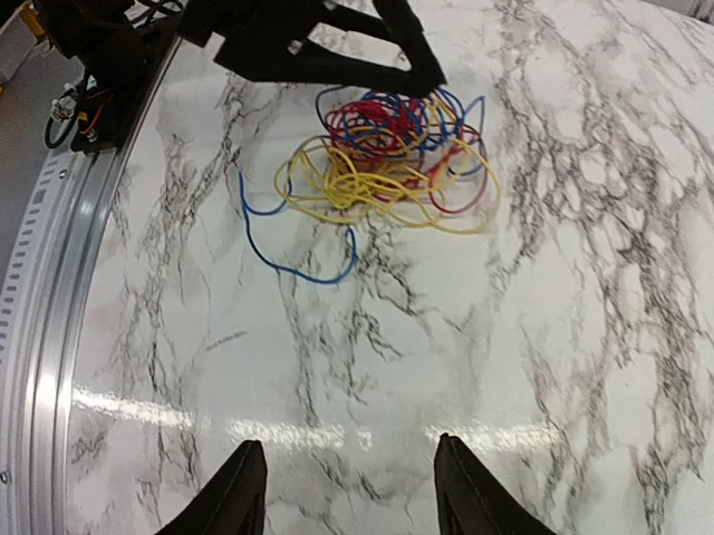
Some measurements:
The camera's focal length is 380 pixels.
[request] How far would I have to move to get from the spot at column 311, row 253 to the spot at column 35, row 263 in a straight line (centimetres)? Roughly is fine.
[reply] 25 centimetres
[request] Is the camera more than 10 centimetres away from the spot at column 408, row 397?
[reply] yes
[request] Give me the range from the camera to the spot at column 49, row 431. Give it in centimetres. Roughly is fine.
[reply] 20 centimetres
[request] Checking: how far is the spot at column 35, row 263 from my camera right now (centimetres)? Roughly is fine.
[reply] 26 centimetres
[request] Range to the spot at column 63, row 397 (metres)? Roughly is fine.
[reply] 0.21 metres
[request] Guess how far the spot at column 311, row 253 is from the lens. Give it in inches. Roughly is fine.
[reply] 9 inches
